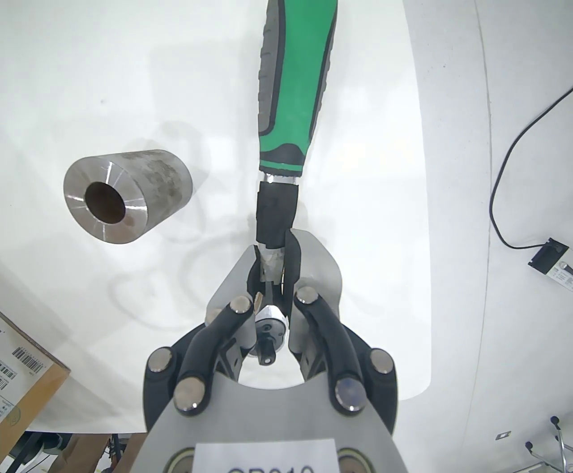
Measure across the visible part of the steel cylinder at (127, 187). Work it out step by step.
True span ≈ 3.9 cm
Endpoints: (123, 152), (134, 240)
Span in the image = √((134 − 123)² + (240 − 152)²) = 89 px
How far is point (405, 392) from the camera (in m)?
0.220
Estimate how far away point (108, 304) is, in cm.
18.6
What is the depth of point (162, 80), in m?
0.109
